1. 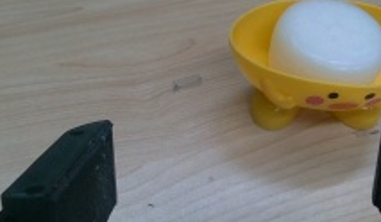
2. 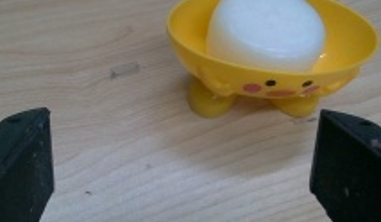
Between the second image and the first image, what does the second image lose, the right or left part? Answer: Left.
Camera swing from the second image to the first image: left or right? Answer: Left.
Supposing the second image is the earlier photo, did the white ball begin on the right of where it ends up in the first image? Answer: No.
